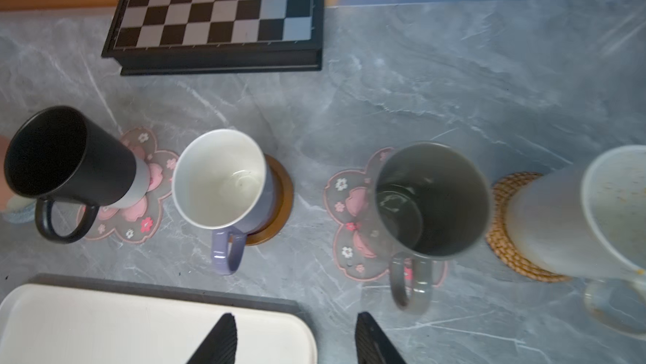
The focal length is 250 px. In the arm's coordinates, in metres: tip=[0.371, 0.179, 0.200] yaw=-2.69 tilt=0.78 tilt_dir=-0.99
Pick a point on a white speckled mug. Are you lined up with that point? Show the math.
White speckled mug: pixel (580, 219)
Where the gripper would land if lowered vertically: (315, 287)
Gap right in the image ≈ 0.195 m
Gap up in the image ≈ 0.049 m
Image right, in the arm's axes = (cos(yaw), sin(yaw)) = (cos(-2.69), sin(-2.69)) = (-0.900, -0.436)
Image up, in the arm's axes = (-sin(yaw), cos(yaw)) = (0.436, -0.900)
Move = gap right × image right + gap up × image up = 0.195 × (-0.900, -0.436) + 0.049 × (0.436, -0.900) = (-0.154, -0.129) m
Goal = tip + move = (0.371, 0.179) + (-0.154, -0.129) = (0.217, 0.050) m
Length of the move = √((-0.154)² + (-0.129)²) = 0.201 m
Lined up (within 0.02 m)? 0.201 ≥ 0.02, so no
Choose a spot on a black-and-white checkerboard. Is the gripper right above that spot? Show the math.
Black-and-white checkerboard: pixel (217, 12)
Where the gripper would land if lowered vertically: (315, 287)
Gap right in the image ≈ -0.127 m
Gap up in the image ≈ 0.346 m
Image right, in the arm's axes = (cos(yaw), sin(yaw)) = (cos(-2.69), sin(-2.69)) = (-0.900, -0.436)
Image up, in the arm's axes = (-sin(yaw), cos(yaw)) = (0.436, -0.900)
Move = gap right × image right + gap up × image up = -0.127 × (-0.900, -0.436) + 0.346 × (0.436, -0.900) = (0.265, -0.256) m
Goal = tip + move = (0.371, 0.179) + (0.265, -0.256) = (0.636, -0.077) m
Length of the move = √(0.265² + (-0.256)²) = 0.368 m
Lined up (within 0.02 m)? 0.368 ≥ 0.02, so no
